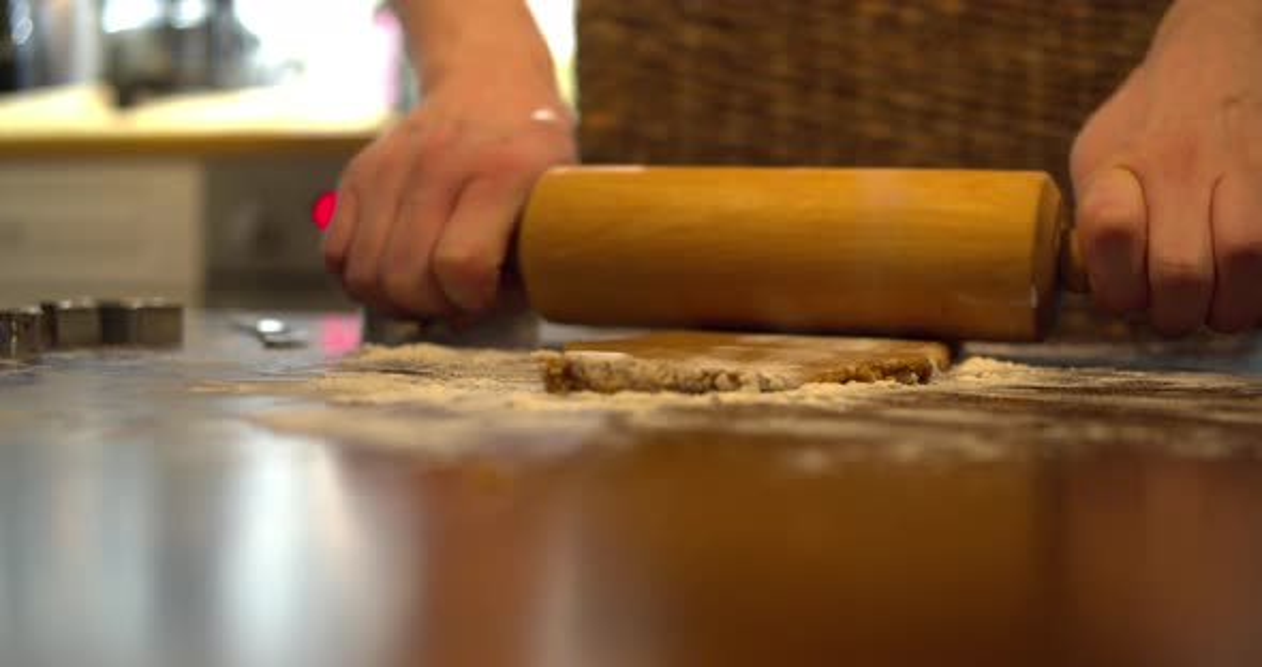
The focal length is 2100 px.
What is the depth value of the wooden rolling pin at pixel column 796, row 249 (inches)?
35.7 inches, roughly.
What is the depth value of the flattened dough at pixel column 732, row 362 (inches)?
30.9 inches, roughly.
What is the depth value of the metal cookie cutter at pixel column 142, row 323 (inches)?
37.2 inches, roughly.
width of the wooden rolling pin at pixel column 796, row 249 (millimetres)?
Close to 69 millimetres.
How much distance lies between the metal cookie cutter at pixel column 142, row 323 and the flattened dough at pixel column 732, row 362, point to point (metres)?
~0.305 metres
